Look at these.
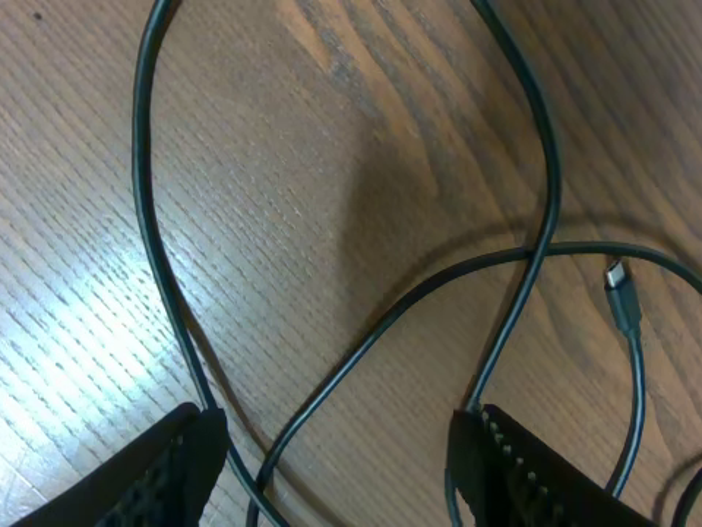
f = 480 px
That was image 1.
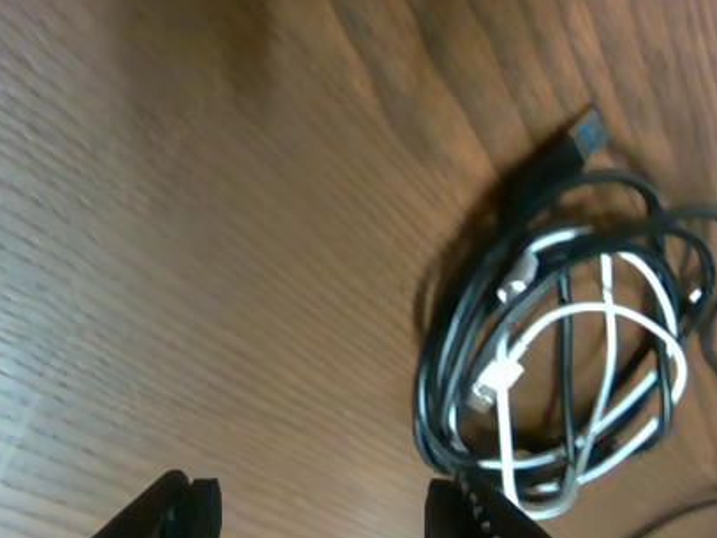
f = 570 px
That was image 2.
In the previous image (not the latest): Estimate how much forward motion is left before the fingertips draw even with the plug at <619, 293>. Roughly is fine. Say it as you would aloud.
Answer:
Four inches.
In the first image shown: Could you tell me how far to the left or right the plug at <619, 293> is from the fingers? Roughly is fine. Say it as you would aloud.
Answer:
Four inches to the right.
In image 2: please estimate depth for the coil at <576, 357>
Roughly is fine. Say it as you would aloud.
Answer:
Ten inches.
